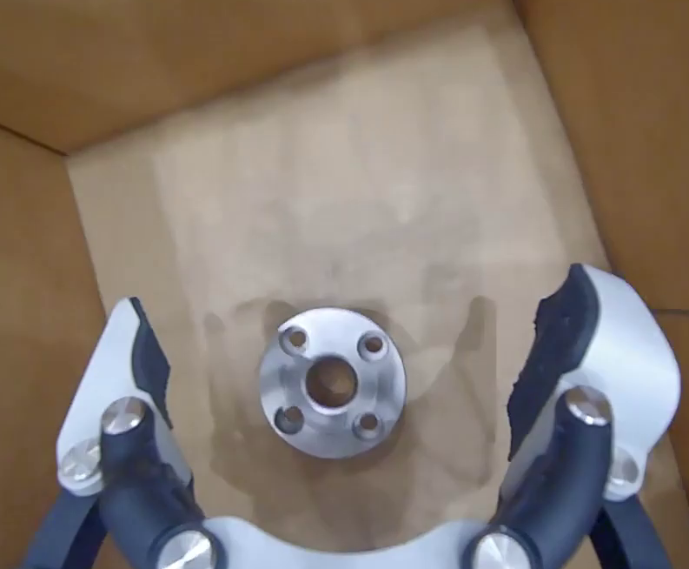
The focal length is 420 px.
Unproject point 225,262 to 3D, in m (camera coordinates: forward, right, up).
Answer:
(0.181, -0.052, 0.009)

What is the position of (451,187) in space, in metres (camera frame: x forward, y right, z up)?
(0.169, 0.043, 0.040)

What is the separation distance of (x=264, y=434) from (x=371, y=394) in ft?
0.18

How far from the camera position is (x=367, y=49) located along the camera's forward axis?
173mm

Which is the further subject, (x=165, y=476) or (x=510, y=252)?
(x=510, y=252)

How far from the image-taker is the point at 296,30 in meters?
0.15

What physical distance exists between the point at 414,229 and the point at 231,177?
0.08 metres

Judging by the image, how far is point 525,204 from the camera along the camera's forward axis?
0.543 ft

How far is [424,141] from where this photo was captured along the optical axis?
0.562 ft

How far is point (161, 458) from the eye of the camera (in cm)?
8.0

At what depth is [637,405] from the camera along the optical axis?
0.246 feet

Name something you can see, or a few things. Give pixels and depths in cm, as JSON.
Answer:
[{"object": "metal flange", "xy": [331, 381], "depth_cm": 16.6}]

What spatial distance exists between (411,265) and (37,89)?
150 mm

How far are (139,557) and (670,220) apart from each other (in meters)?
0.16

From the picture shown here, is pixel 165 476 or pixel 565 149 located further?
pixel 565 149

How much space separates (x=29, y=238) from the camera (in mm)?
160

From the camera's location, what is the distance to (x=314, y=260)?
17.6 cm
